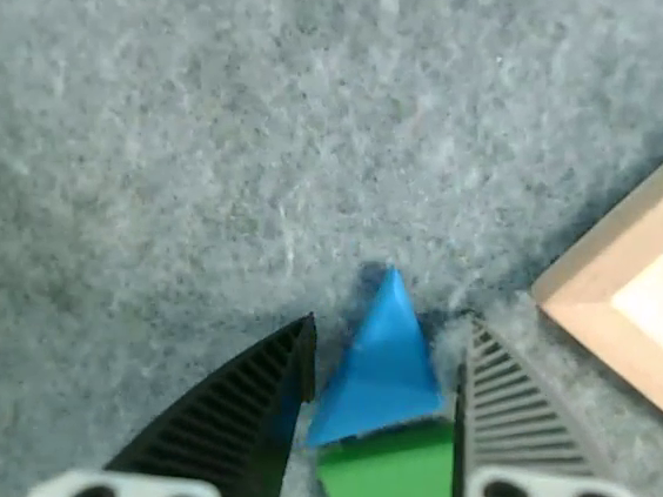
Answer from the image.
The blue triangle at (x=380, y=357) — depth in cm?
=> Roughly 11.3 cm
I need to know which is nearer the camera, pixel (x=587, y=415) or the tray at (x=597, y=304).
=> The tray at (x=597, y=304)
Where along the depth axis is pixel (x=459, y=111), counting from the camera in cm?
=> Roughly 10.1 cm
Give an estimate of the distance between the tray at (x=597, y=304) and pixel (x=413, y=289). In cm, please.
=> Roughly 3.7 cm
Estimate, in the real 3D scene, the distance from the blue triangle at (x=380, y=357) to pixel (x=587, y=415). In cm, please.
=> Roughly 5.4 cm
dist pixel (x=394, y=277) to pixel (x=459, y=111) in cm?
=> Roughly 3.6 cm
